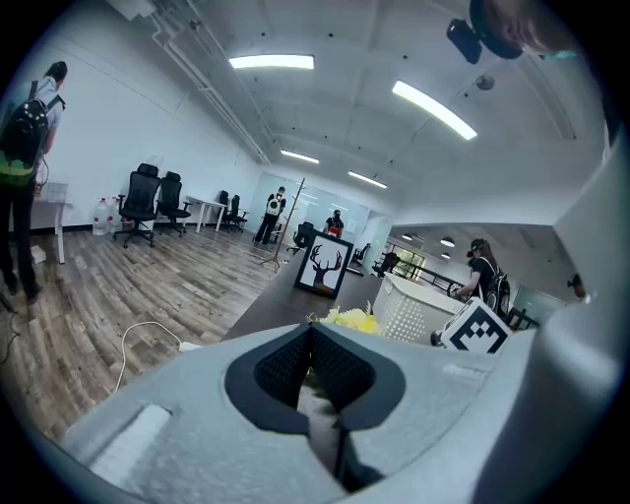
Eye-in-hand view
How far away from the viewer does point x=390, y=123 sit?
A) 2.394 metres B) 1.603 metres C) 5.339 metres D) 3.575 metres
A) 2.394 metres
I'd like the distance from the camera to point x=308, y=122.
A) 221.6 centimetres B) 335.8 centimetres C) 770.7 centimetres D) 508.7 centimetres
B) 335.8 centimetres
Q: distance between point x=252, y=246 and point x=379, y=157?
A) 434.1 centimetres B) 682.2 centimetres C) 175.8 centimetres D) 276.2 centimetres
A) 434.1 centimetres
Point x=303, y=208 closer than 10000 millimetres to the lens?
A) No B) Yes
B) Yes
